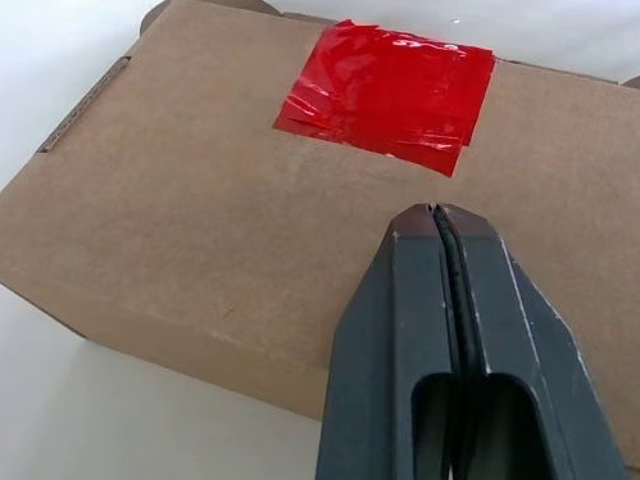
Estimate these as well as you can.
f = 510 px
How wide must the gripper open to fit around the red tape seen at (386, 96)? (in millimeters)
around 44 mm
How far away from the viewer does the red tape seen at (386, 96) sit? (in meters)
around 0.119 m
